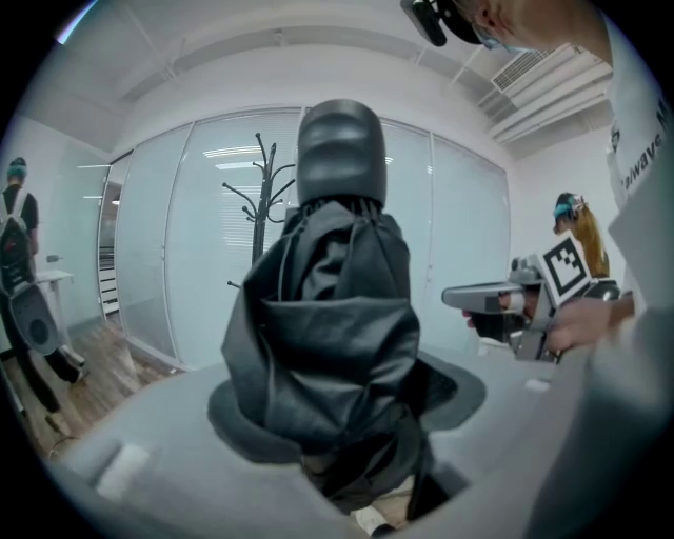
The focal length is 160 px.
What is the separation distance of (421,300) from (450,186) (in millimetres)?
1132

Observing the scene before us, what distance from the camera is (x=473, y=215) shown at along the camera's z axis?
1.311m

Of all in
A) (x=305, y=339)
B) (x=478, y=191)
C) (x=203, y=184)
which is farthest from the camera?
(x=478, y=191)

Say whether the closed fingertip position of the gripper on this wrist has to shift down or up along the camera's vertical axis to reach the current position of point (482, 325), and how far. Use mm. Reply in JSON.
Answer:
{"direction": "down", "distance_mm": 37}

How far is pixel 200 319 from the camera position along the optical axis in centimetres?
110.8

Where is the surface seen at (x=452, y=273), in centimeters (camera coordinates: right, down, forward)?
(105.6, 4.9, 132.1)

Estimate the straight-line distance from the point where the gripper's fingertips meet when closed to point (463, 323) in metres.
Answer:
1.894

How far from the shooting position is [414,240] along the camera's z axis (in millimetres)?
1255

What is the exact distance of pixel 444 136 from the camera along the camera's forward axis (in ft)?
3.991

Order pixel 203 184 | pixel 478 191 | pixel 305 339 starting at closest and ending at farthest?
pixel 305 339
pixel 203 184
pixel 478 191

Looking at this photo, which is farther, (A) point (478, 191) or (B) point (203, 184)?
(A) point (478, 191)

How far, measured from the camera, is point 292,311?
6.3 cm

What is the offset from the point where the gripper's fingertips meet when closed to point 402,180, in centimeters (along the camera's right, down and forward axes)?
(52.5, -80.5, 109.9)

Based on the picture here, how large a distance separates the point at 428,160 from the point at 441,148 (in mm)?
284

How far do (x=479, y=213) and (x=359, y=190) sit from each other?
78.16 inches

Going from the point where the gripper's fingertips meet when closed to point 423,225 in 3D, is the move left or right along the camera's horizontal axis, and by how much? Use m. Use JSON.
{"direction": "right", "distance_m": 0.712}

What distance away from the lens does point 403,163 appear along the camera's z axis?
3.938ft

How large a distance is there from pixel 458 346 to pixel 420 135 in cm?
224.8

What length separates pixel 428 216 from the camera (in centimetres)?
125.5

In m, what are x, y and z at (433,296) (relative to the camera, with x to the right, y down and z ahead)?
(0.844, 0.258, 1.313)

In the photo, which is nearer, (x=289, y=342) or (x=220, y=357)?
(x=289, y=342)

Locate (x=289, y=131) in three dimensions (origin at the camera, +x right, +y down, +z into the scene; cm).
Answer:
(-43.9, -117.3, 107.2)

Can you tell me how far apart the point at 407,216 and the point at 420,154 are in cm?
66.9

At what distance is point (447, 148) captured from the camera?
123.3 cm

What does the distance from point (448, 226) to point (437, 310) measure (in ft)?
2.569

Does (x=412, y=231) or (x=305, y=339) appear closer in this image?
(x=305, y=339)

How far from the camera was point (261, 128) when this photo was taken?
3.432 ft
